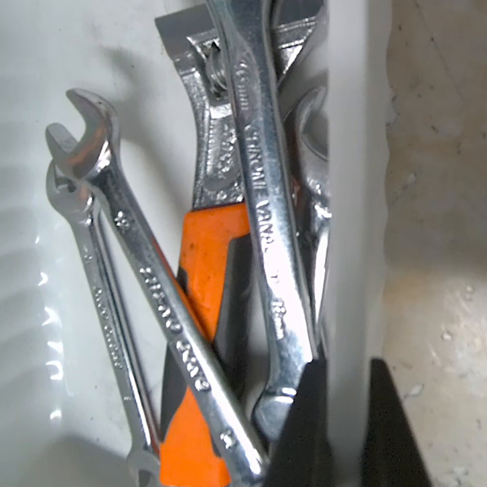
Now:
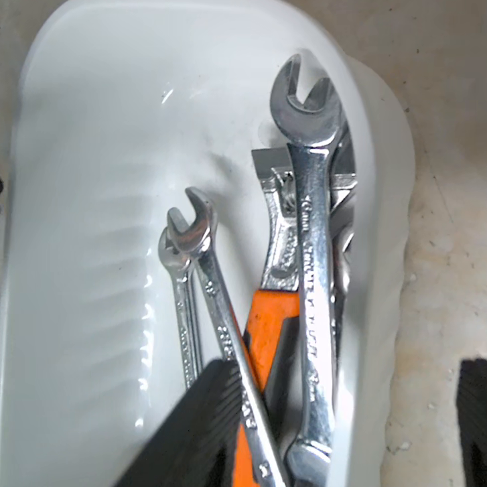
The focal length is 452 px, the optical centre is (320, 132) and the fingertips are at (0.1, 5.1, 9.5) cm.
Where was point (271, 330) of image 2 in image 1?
[214, 260]
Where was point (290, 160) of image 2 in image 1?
[211, 18]
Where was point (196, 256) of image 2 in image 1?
[96, 181]
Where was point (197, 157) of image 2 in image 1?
[84, 57]
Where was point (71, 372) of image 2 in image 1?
out of view
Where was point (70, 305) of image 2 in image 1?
out of view
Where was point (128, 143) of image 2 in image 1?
out of view
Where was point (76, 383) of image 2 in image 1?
out of view
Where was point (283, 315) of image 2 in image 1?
[228, 236]
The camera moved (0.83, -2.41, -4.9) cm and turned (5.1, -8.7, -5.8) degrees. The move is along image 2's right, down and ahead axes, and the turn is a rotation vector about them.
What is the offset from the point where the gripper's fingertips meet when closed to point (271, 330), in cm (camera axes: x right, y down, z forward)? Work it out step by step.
Match in image 1: (214, 260)
Lens distortion: small, but non-square pixels can throw off triangulation
Depth by eye ~ 17.7 cm
Right of the camera ~ -1.9 cm
Down from the camera ~ 7.3 cm
Offset = (right, down, depth) - fingertips = (-1.9, 7.3, 17.7) - (0.1, 5.1, 9.5) = (-2.0, 2.2, 8.2) cm
Would closing now pinch that exact spot? no
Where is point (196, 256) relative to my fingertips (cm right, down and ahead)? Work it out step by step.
Match in image 1: (96, 181)
Lens distortion: small, but non-square pixels can throw off triangulation
Depth by eye ~ 19.9 cm
Right of the camera ~ -5.5 cm
Down from the camera ~ 5.1 cm
Offset = (right, down, depth) - fingertips = (-5.5, 5.1, 19.9) - (0.1, 5.1, 9.5) = (-5.6, 0.0, 10.4) cm
Would closing now pinch that exact spot? no
